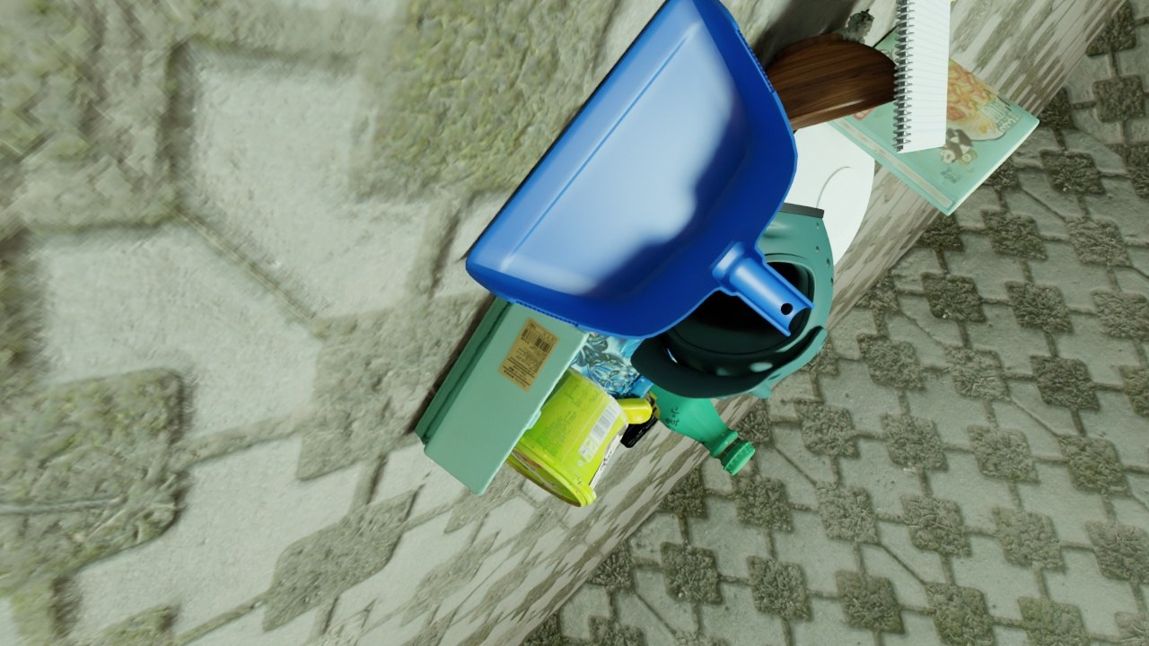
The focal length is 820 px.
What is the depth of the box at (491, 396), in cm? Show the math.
Opposite edges: (545, 314), (446, 471)
Real size ~ 15.9 cm
Size in pixels = sqrt((545 - 446)**2 + (471 - 314)**2) = 186 px
Distance = focal length * real size / size in pixels = 820 * 15.9 / 186 = 70.1 cm
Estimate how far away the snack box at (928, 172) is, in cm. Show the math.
Opposite edges: (839, 119), (954, 211)
Real size ~ 16.8 cm
Size in pixels = sqrt((954 - 839)**2 + (211 - 119)**2) = 147 px
Distance = focal length * real size / size in pixels = 820 * 16.8 / 147 = 93.7 cm
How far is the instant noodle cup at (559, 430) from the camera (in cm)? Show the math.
Opposite edges: (609, 395), (545, 490)
Real size ~ 11.4 cm
Size in pixels = sqrt((609 - 545)**2 + (490 - 395)**2) = 115 px
Distance = focal length * real size / size in pixels = 820 * 11.4 / 115 = 81.3 cm
